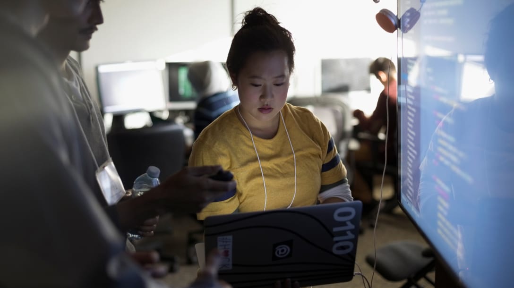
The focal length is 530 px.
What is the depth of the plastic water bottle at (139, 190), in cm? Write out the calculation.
Endpoints: (153, 166), (129, 239)
Physical size ≈ 20.6 cm
Apparent size = √((153 − 129)² + (239 − 166)²) = 77 px
Depth = focal length × physical size / apparent size = 530 × 20.6 / 77 = 141.8 cm
